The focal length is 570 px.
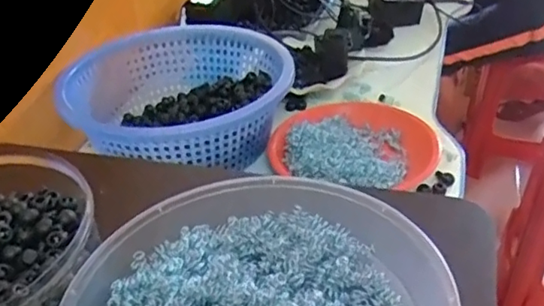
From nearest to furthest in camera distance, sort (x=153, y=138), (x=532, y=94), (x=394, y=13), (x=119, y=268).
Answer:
(x=119, y=268) < (x=153, y=138) < (x=394, y=13) < (x=532, y=94)

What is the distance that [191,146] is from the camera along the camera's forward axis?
61.1 cm

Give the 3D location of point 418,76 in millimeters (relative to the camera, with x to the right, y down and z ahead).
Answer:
(254, -133, 989)

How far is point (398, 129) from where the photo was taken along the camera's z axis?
0.72 metres

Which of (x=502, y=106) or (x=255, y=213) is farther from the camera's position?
(x=502, y=106)

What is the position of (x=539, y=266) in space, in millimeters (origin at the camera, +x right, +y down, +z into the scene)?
(548, 234, 1176)

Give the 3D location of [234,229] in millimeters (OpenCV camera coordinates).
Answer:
(-29, 58, 433)

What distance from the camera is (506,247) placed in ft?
4.50

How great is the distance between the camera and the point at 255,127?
65.4 cm

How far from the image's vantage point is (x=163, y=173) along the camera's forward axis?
534mm

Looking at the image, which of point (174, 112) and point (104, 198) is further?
point (174, 112)

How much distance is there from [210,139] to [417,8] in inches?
24.03

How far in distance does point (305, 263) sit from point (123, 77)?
515 millimetres

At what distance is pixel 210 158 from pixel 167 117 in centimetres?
13.4

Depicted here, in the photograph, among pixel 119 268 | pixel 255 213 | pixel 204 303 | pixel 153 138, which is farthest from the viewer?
pixel 153 138

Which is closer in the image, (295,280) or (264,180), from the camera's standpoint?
(295,280)

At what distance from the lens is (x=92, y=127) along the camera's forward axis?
615 millimetres

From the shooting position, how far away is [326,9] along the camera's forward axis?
1.00 meters

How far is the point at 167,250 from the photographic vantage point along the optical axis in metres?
0.40

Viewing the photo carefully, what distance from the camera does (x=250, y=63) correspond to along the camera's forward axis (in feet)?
2.60

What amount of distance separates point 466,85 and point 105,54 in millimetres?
1599

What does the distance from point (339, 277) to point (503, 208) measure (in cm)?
159.6

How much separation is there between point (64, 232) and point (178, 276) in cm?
10.1
